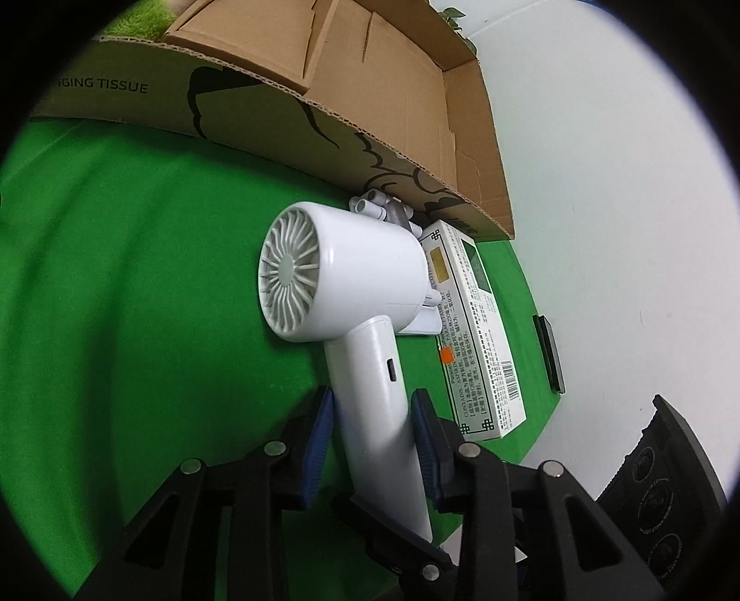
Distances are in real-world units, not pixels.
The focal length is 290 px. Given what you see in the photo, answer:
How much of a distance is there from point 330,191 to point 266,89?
102mm

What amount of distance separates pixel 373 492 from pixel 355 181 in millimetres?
184

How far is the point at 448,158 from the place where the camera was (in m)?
0.309

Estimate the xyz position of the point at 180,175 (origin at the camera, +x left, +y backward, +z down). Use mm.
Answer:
(96, -106, -73)

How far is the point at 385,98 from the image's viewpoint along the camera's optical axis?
0.227 m

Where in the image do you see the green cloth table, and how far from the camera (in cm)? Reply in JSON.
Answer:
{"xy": [138, 300], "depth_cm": 8.2}

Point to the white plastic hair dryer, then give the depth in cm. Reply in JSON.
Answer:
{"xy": [344, 282], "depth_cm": 9.5}

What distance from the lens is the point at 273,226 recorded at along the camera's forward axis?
0.112 meters

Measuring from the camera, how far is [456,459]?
7.3cm

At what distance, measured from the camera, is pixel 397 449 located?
10.0cm

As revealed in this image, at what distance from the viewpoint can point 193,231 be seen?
0.107 meters

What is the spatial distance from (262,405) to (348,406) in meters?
0.037

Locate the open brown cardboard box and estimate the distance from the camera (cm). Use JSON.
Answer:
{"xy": [407, 92], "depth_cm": 25.6}

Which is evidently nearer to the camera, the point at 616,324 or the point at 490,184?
the point at 490,184

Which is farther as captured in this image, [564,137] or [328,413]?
[564,137]

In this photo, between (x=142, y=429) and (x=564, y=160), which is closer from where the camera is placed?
(x=142, y=429)

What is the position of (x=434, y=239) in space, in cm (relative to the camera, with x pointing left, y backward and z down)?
(-5.1, -22.3, -6.6)

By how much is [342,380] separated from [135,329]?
0.084 metres

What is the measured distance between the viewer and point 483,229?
25.1cm

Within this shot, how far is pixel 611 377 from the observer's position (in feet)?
1.493
